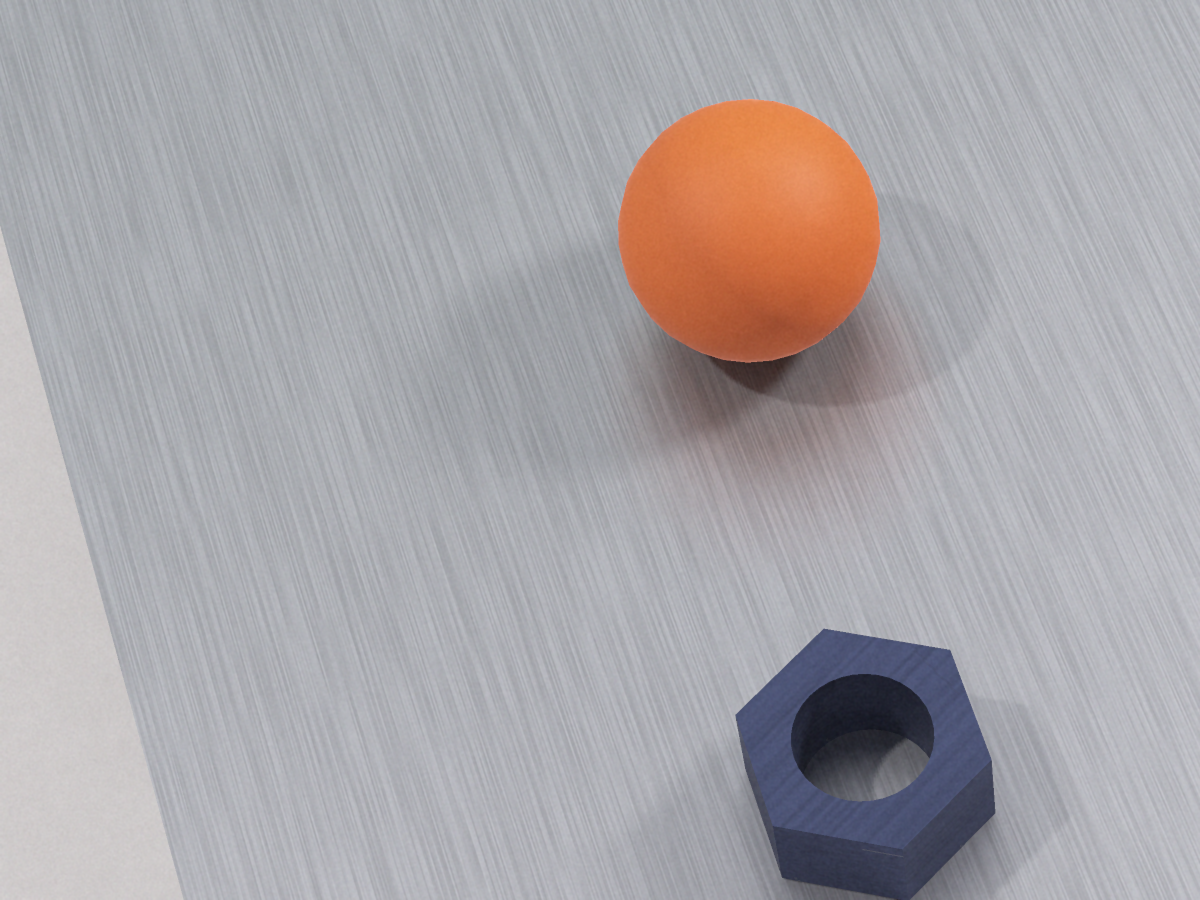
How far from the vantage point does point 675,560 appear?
600 mm

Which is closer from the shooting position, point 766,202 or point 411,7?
point 766,202

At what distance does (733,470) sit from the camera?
60.7 centimetres

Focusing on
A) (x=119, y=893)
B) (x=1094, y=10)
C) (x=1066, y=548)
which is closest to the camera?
(x=1066, y=548)

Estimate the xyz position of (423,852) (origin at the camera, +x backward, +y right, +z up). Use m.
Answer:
(-0.579, -0.026, -0.058)

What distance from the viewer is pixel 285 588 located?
0.605 metres

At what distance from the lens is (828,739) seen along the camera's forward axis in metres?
0.580

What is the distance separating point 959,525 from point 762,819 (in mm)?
57

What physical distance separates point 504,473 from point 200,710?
5.9cm

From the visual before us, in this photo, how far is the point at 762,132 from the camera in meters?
0.591

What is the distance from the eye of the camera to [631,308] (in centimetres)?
62.5

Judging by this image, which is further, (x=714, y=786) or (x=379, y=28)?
(x=379, y=28)

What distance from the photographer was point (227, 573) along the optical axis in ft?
1.994

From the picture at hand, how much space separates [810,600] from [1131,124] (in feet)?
0.325

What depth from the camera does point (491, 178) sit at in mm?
641

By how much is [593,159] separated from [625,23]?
0.028 meters

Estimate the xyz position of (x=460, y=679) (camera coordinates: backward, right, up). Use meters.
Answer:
(-0.593, -0.021, -0.034)
